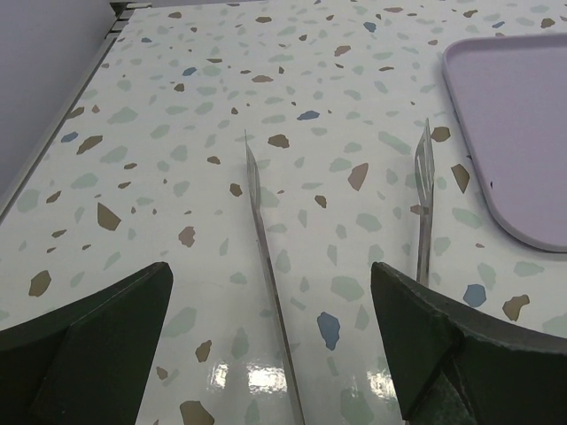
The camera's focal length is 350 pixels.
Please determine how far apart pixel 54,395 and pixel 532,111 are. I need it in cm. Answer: 34.3 cm
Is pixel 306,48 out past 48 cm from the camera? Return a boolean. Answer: False
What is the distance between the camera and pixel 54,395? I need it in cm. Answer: 7.4 cm
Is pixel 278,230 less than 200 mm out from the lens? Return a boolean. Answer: False
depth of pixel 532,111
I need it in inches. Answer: 10.9 in
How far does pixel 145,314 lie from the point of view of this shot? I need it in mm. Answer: 121 mm
